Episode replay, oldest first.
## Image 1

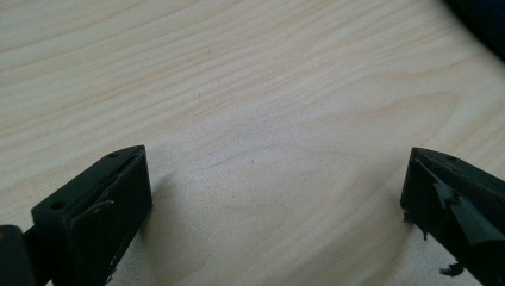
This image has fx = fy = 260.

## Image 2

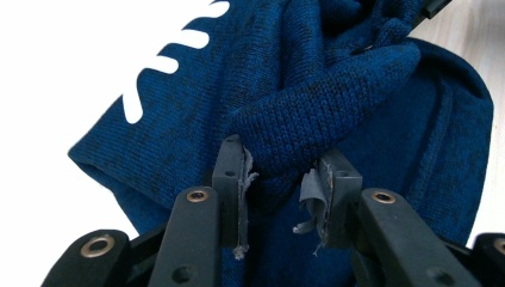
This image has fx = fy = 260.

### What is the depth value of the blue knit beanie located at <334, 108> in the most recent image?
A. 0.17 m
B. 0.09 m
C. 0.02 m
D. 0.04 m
B

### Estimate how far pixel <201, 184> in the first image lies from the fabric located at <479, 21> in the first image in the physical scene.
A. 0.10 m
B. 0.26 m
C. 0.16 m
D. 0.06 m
C

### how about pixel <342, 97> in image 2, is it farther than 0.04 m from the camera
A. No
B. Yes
B

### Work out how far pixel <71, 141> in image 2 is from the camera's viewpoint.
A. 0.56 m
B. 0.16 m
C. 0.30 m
B

